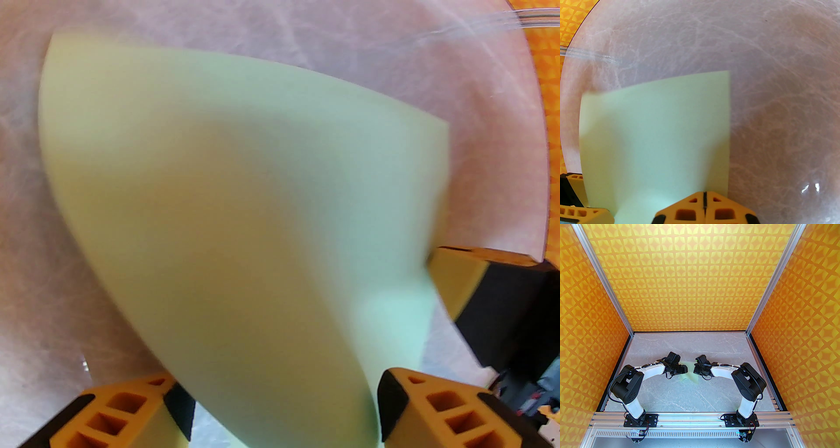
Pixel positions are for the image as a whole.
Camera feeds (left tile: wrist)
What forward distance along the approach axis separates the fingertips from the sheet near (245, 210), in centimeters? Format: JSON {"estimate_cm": 2.9}
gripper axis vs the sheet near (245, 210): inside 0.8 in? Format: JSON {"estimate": false}
